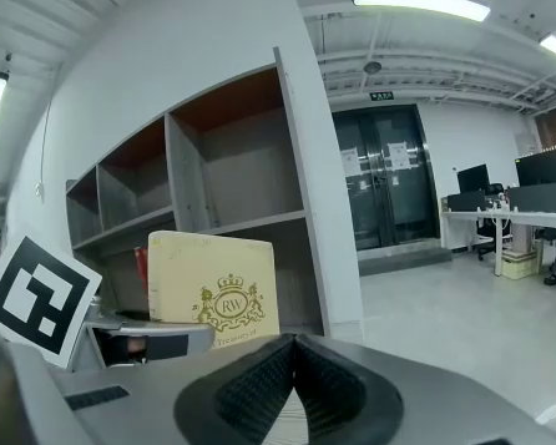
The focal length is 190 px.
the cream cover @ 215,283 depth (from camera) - 7.4 inches
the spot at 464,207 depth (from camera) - 70.0 inches
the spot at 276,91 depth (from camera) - 14.0 inches
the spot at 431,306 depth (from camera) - 50.6 inches
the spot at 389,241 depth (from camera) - 105.6 inches
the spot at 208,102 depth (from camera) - 14.0 inches
